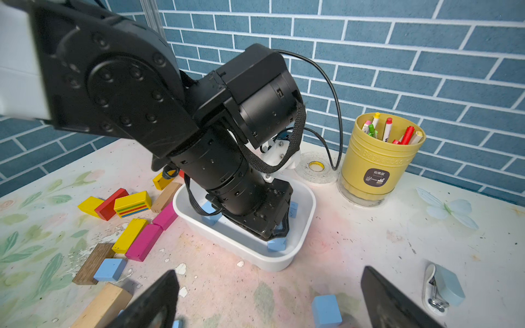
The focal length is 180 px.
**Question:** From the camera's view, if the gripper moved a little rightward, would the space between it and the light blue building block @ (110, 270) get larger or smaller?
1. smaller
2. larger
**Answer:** 2

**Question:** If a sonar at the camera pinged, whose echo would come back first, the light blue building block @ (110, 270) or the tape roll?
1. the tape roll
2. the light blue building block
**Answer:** 2

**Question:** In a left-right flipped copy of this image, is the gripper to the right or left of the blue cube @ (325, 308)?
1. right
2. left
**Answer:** 1

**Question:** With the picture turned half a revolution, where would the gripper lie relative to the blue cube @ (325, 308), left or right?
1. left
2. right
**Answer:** 2

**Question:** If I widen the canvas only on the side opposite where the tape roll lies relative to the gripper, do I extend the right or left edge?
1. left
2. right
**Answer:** 1

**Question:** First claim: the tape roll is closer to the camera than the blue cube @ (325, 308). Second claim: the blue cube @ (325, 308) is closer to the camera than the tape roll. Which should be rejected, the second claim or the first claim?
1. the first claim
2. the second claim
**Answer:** 1

